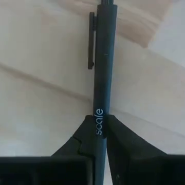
How far is the black pen at [101, 61] from where the picture was taken in millimetres? about 89 mm
